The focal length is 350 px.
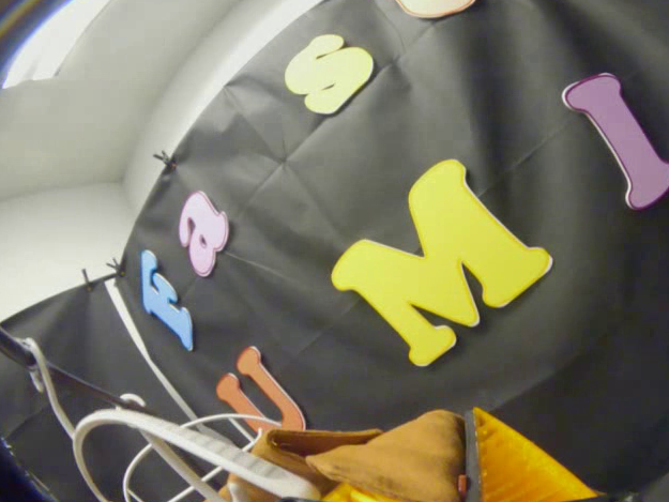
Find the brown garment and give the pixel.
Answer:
[399, 459]

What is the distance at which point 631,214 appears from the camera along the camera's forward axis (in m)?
0.406

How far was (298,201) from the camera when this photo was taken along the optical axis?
0.743 m

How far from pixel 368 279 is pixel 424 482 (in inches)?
22.34

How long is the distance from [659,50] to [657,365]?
28.86 inches

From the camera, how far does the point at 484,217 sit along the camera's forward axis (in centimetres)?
53.5

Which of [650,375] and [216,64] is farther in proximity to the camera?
[216,64]

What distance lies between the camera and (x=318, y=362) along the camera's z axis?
715 mm

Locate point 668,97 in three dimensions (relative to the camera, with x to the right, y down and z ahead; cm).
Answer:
(55.7, -35.7, 34.1)

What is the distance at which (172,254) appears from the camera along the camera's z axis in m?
0.964

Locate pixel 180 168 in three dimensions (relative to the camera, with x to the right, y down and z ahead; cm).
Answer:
(-50.1, -28.4, 96.6)

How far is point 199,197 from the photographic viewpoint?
90.8cm

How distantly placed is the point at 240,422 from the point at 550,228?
0.989 metres

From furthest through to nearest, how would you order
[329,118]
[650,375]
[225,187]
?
[225,187]
[329,118]
[650,375]

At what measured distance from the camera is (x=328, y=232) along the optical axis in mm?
701

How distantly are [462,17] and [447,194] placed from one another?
1.581 ft

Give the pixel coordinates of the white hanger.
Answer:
(176, 451)

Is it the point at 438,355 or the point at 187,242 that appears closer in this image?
the point at 438,355

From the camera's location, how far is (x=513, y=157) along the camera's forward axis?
0.512 m
